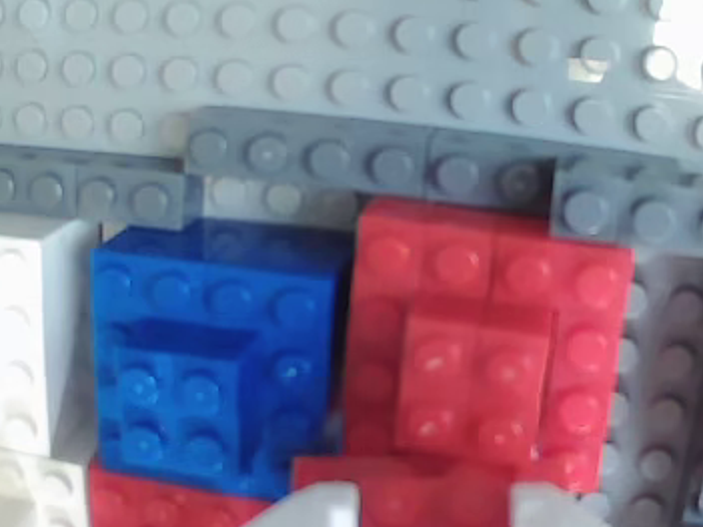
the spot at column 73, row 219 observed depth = 13.6 cm.
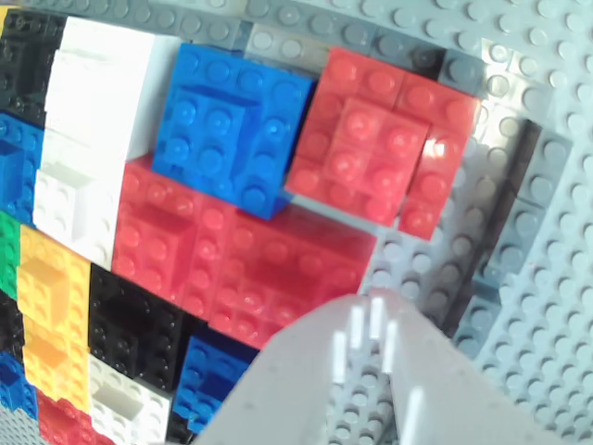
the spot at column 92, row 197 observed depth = 10.5 cm.
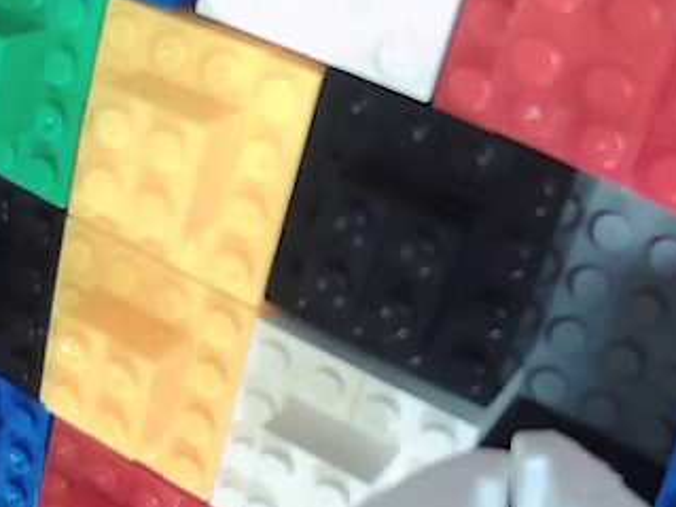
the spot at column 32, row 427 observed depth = 15.6 cm.
